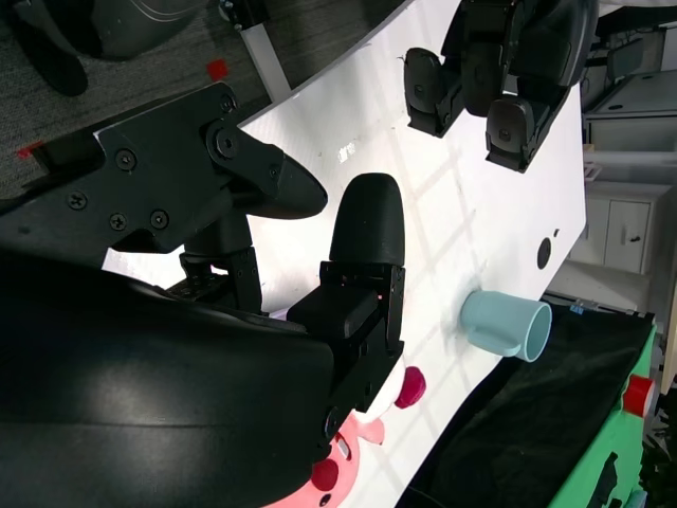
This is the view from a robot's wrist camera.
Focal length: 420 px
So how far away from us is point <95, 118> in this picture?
Depth: 0.760 m.

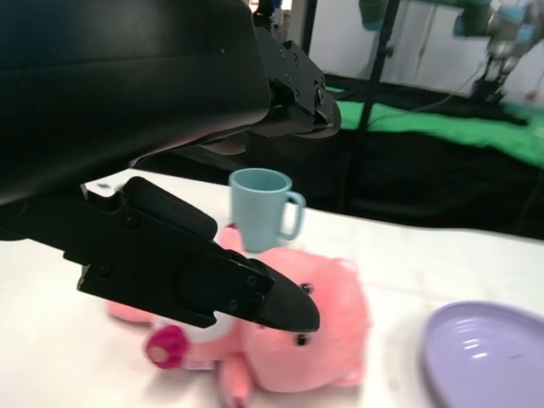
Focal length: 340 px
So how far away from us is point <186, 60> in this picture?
Depth: 0.067 m.

